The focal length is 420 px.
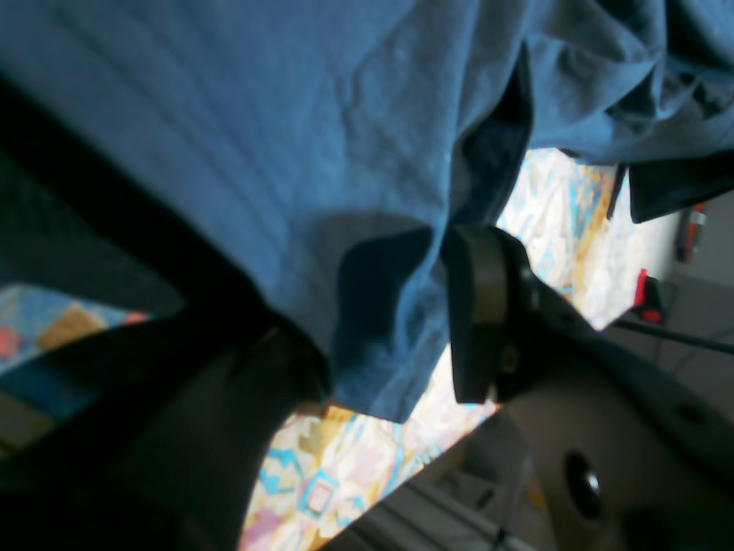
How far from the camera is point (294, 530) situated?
0.366 feet

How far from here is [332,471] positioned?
118mm

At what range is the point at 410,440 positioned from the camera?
5.87 inches

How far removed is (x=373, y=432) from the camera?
0.128 meters

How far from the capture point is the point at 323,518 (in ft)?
0.397

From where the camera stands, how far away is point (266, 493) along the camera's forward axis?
3.97 inches

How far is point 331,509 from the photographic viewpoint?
0.402ft
